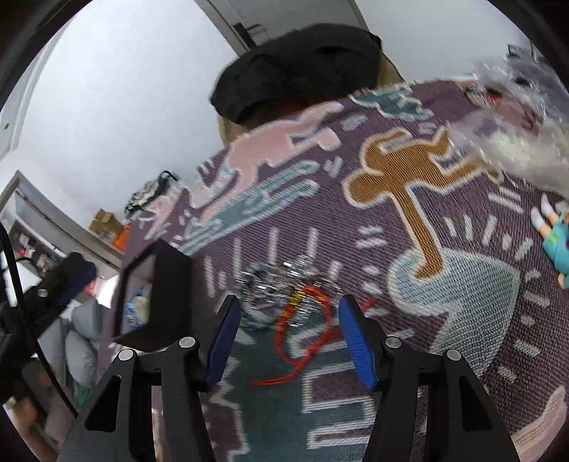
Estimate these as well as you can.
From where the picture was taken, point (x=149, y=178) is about 1.642 m away.
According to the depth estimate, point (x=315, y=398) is 0.129 m from the camera.
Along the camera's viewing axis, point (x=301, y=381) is 0.140 m out.
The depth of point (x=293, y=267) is 0.198 m.
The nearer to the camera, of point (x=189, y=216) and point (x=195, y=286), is point (x=195, y=286).
